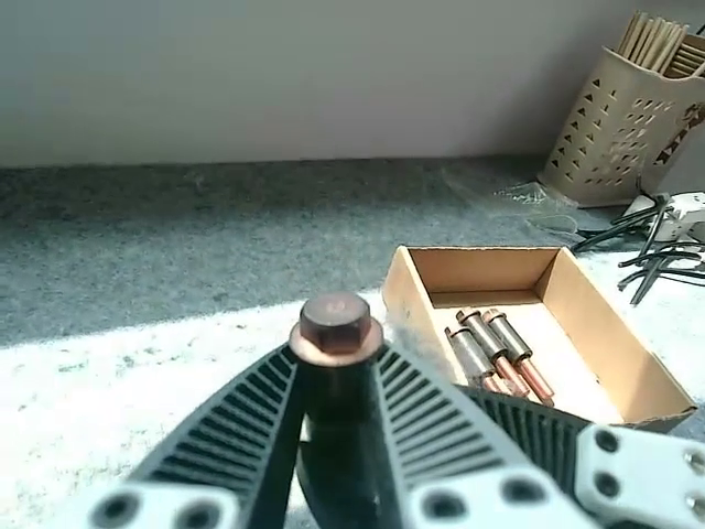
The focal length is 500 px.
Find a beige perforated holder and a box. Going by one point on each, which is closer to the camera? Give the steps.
Beige perforated holder: pixel (632, 118), depth: about 50.1 cm
Box: pixel (606, 377), depth: about 36.2 cm
Compare the depths: 36.2 < 50.1
Answer: box
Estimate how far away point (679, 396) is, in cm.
30.7
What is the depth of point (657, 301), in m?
0.452
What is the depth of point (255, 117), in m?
0.467
